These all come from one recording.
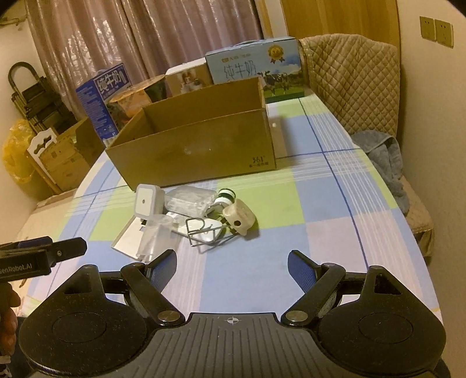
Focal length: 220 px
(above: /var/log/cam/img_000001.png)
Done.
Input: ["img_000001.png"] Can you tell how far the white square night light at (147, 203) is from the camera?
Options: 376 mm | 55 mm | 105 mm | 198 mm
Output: 376 mm
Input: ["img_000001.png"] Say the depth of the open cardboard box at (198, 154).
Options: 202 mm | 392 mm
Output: 392 mm
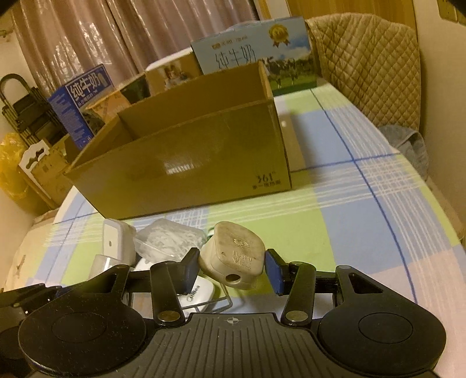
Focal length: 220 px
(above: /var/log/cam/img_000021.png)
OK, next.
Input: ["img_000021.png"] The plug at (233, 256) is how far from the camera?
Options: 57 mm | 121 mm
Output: 121 mm
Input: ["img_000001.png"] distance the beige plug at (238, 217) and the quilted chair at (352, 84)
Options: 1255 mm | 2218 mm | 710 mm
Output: 710 mm
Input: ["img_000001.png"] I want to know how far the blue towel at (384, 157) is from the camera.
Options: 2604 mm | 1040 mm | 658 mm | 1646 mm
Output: 658 mm
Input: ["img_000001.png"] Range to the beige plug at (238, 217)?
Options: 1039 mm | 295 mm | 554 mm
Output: 295 mm
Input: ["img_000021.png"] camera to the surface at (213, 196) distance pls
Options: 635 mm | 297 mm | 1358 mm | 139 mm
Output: 297 mm
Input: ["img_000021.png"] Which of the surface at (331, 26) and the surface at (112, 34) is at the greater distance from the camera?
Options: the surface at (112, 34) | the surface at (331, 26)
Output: the surface at (112, 34)
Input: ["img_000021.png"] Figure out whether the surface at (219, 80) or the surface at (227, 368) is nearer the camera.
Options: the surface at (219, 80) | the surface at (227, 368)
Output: the surface at (227, 368)
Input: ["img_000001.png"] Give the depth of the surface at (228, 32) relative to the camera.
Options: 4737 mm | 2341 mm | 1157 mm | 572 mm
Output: 1157 mm
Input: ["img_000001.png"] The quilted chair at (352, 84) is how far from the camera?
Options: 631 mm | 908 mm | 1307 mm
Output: 631 mm
